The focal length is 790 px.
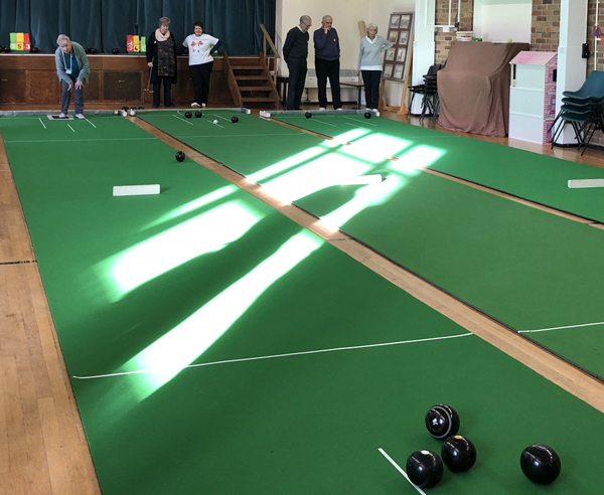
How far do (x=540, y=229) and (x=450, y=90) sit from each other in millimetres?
6434

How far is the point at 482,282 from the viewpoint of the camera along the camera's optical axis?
3.97 meters

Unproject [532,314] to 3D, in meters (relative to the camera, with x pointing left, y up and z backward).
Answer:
(-1.02, -0.30, -3.50)

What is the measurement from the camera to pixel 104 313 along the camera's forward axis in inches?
137

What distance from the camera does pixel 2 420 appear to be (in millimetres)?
2516

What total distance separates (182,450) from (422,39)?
36.2 ft

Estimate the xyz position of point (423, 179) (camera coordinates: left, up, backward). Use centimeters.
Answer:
(-106, 60, -696)

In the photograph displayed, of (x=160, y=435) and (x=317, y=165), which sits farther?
(x=317, y=165)

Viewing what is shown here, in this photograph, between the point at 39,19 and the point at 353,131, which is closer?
the point at 353,131

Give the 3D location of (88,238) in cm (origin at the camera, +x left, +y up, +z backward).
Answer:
(128, 5, -475)

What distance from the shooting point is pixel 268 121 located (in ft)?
37.7

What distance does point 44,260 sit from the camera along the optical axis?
4.29 metres

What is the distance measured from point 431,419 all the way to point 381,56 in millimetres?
10882

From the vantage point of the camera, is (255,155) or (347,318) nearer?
(347,318)

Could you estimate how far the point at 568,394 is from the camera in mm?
2746

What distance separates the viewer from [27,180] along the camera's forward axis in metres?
6.61

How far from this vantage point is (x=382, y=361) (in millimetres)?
3002

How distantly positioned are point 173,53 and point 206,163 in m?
6.22

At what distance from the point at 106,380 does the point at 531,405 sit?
1.48 metres

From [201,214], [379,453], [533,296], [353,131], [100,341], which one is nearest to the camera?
[379,453]

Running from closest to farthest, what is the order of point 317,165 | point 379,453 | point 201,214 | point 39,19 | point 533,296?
point 379,453, point 533,296, point 201,214, point 317,165, point 39,19

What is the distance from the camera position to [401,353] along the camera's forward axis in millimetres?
3074

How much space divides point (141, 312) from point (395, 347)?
115cm
